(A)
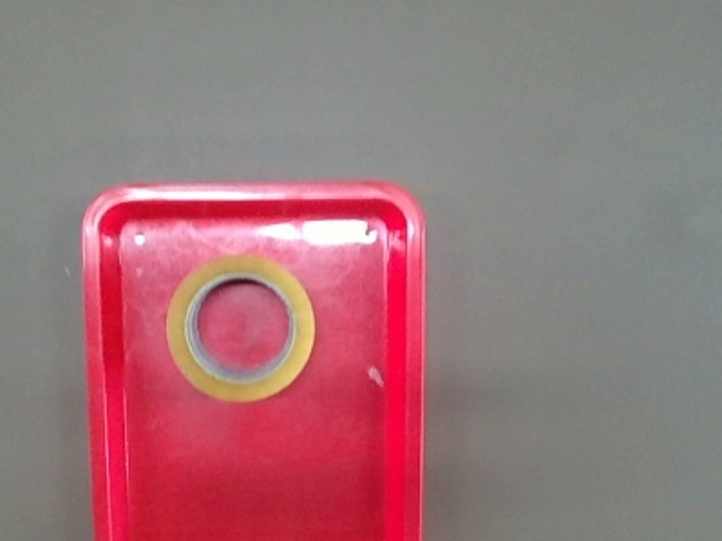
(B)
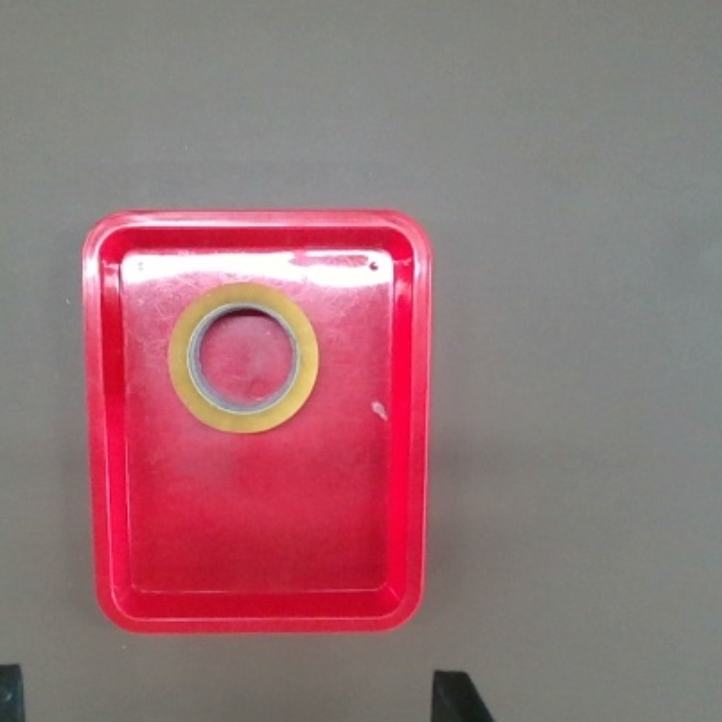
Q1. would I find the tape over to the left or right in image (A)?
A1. left

